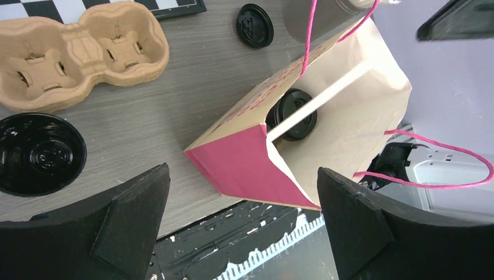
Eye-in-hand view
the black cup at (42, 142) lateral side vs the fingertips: left
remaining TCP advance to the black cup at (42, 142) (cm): 12.6
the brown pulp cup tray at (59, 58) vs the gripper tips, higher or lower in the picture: higher
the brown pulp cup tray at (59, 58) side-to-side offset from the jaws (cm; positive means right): -25.1
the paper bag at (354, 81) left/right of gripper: right
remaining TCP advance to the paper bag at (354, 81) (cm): 21.6
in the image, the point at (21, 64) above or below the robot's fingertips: above
